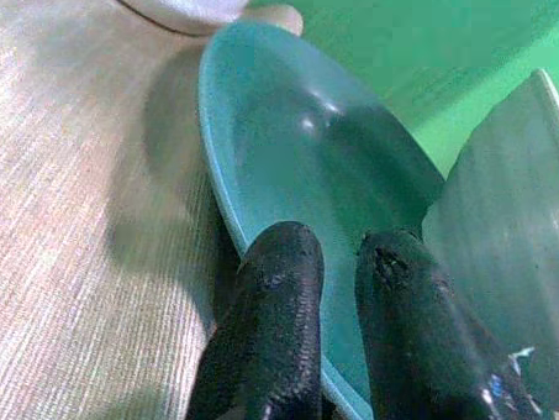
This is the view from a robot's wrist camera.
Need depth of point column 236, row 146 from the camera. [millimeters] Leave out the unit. 204
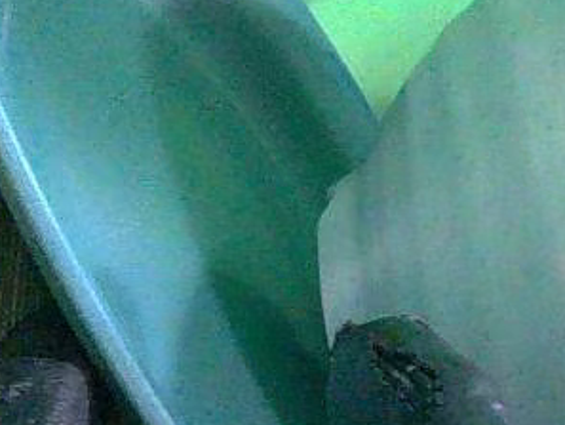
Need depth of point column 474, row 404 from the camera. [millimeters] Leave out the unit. 76
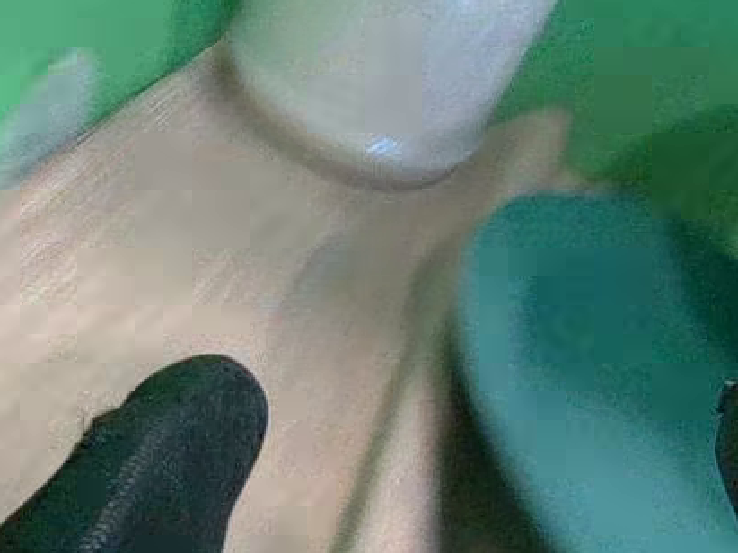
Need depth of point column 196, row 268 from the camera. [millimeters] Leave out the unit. 205
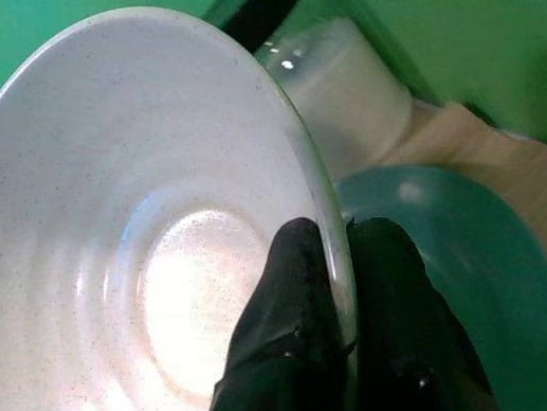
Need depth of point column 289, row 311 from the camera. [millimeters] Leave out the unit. 63
